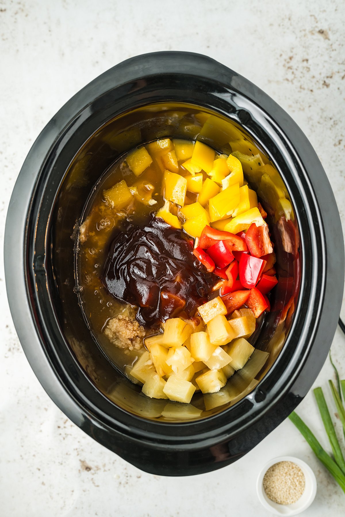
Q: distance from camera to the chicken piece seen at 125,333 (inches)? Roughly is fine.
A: 19 in.
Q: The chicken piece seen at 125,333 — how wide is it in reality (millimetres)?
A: 37 mm.
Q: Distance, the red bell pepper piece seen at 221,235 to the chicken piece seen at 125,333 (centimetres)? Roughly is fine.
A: 12 cm.
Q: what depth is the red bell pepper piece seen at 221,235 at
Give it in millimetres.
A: 469 mm.
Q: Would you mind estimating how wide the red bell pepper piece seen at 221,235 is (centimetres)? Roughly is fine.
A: 2 cm.
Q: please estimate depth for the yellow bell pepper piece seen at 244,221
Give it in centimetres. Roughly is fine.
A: 47 cm.
